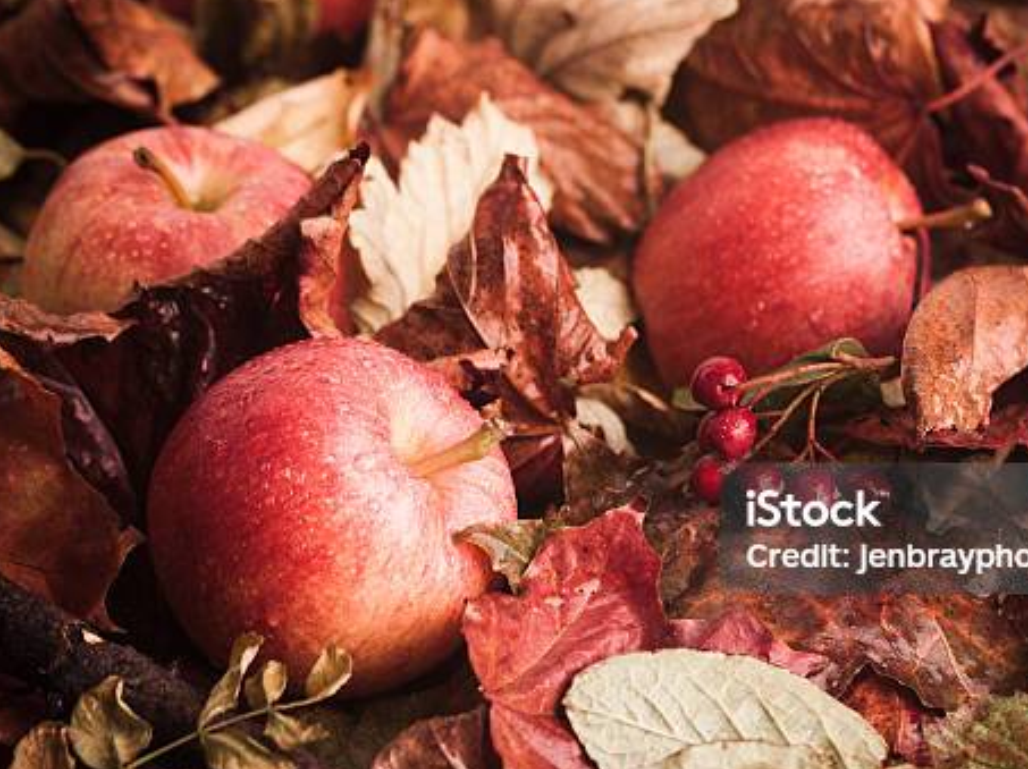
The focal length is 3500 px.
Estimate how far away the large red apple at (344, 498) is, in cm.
68.0
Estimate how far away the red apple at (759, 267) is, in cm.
75.8
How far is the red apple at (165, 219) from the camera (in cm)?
73.8
